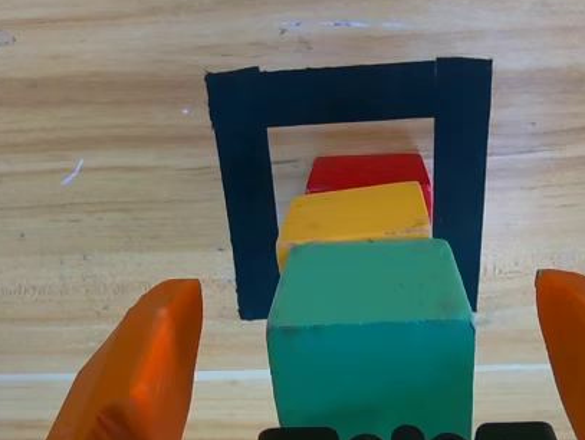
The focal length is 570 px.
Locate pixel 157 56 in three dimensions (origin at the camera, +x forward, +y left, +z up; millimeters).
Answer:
(213, 48, 58)

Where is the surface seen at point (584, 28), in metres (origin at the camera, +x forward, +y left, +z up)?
(0.192, -0.100, 0.066)

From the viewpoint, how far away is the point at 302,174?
0.732 ft

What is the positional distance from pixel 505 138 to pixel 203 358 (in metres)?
0.160

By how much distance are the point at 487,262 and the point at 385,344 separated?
0.443 ft

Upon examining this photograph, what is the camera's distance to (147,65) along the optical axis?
21.4cm

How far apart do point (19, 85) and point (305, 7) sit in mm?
111

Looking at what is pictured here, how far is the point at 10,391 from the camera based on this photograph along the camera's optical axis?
10.89 inches

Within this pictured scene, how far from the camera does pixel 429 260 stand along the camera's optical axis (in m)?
0.124

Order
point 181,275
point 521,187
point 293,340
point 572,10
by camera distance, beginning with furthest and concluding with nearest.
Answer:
point 181,275 > point 521,187 > point 572,10 > point 293,340

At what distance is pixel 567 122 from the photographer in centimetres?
20.3

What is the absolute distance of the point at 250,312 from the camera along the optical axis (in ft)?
0.808

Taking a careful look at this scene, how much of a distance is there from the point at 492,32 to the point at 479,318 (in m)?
0.115

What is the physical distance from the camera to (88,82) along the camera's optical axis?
0.718 feet

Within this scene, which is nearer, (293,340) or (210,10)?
(293,340)

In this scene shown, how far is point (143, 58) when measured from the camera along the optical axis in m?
0.213

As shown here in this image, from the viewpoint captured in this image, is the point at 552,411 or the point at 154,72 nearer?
the point at 154,72
